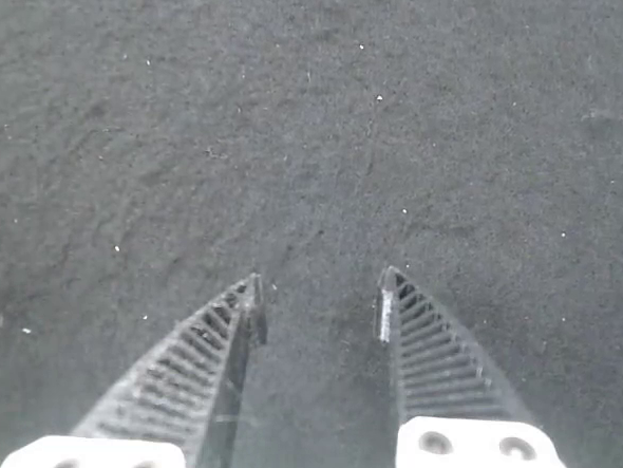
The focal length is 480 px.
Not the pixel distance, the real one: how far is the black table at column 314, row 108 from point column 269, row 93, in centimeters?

1.8

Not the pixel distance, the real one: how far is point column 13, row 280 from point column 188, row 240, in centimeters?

6.3

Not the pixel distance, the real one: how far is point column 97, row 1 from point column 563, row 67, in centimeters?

18.6

